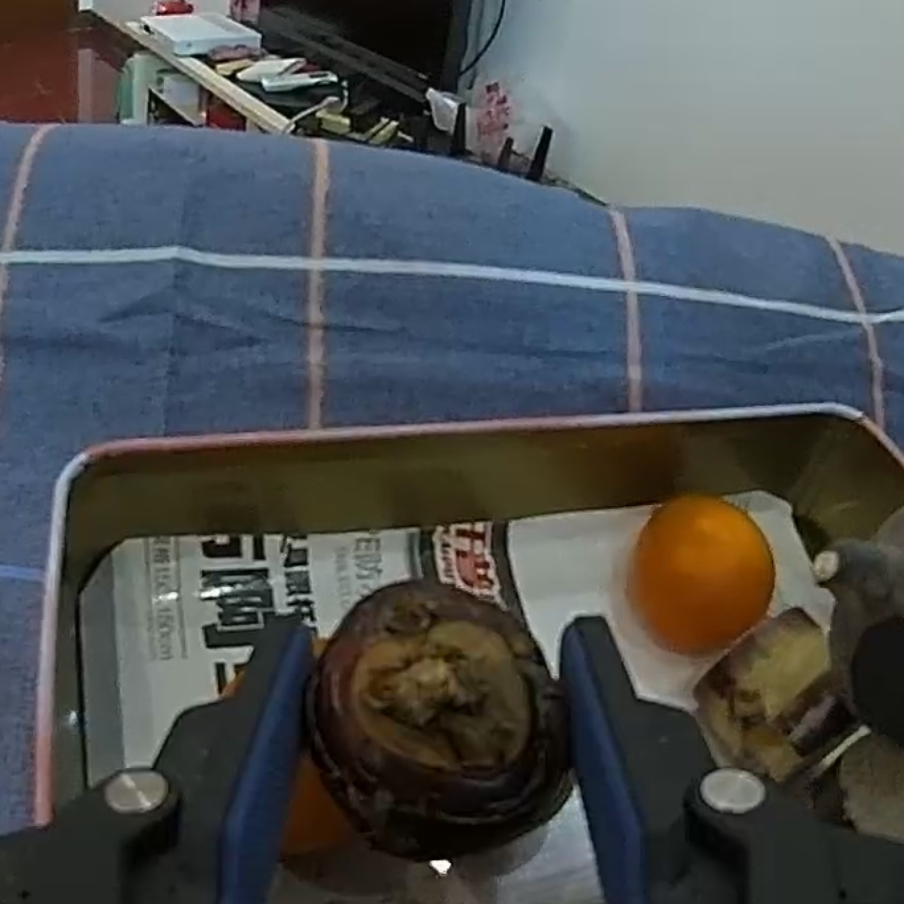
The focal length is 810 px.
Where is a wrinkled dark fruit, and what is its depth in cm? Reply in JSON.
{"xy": [442, 718], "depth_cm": 10.1}
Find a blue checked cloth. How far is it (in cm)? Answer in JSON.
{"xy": [327, 325], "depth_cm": 21.4}
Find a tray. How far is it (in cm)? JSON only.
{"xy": [459, 457], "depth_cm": 17.7}
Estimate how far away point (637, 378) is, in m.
0.226
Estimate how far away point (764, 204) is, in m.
1.090
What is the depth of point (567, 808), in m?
0.150
